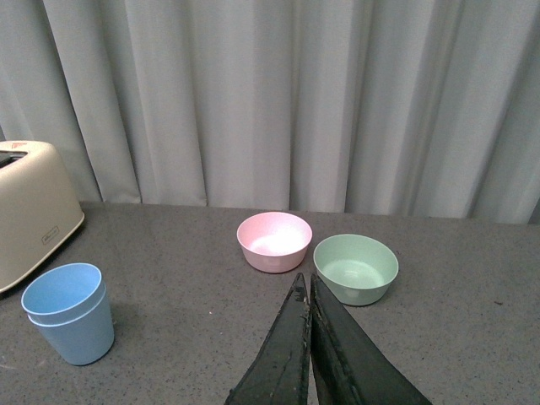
Across the image, toward the pink bowl at (274, 240), which way does the blue cup need to go? Left or right? right
Does the pink bowl at (274, 240) come in wider than 7 centimetres? yes
In screen terms, is the pink bowl at (274, 240) up or down from the blue cup? up
In the camera's frame, what displacement brings the pale green bowl at (357, 266) to where the pink bowl at (274, 240) is? Give left/right, up/down and forward/back. 13.0 centimetres to the left, then 3.5 centimetres up, then 6.4 centimetres forward
If the robot picked up the blue cup and carried it over to the cream toaster, would it move up or down in the image? up
In camera depth, does carrying the pale green bowl at (357, 266) to the blue cup take it farther from the lens or closer to the lens? closer
To place the pale green bowl at (357, 266) at the cream toaster, which direction across the image would it travel, left or right? left
